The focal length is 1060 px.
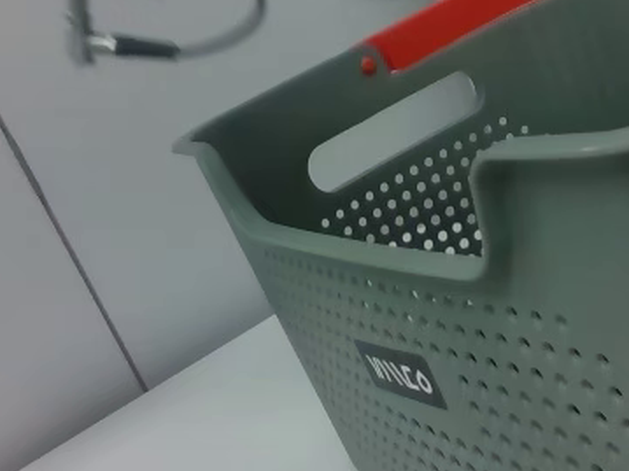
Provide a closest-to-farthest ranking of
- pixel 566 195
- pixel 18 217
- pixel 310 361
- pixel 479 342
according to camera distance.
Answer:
pixel 566 195
pixel 479 342
pixel 310 361
pixel 18 217

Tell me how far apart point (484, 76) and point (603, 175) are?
1.190ft

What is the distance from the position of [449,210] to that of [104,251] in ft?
1.030

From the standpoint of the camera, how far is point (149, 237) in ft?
2.649

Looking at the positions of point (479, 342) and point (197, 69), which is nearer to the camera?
point (479, 342)

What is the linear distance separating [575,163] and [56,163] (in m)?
0.594

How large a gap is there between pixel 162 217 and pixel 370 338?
1.455ft

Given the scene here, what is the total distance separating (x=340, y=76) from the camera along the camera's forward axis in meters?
0.550

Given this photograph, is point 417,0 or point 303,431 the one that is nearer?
point 303,431

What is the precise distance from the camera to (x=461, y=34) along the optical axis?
580mm

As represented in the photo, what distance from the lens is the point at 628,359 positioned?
26.0cm

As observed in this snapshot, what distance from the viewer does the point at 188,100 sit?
2.644 feet

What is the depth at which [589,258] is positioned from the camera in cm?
24.8

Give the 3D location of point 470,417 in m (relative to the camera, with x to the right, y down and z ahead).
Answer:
(0.052, 0.060, 0.351)

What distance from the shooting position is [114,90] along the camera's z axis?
2.566ft

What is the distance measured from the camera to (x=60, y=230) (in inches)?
30.69

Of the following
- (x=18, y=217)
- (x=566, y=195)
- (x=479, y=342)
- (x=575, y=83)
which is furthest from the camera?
(x=18, y=217)

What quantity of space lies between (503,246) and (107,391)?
58.7 cm

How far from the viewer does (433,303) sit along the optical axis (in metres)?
0.327

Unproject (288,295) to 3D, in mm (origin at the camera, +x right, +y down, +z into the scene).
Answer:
(-11, 26, 455)

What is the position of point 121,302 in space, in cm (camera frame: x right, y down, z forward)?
(-14.5, 5.0, 80.5)

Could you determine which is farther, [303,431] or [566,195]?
[303,431]

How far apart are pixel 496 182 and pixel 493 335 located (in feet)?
0.218
